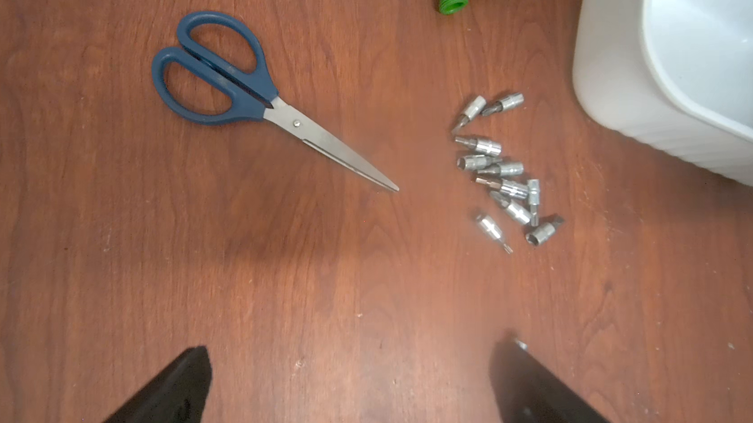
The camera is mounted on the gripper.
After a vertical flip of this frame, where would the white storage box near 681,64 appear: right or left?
right
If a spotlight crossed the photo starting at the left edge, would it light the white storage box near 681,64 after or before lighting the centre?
after
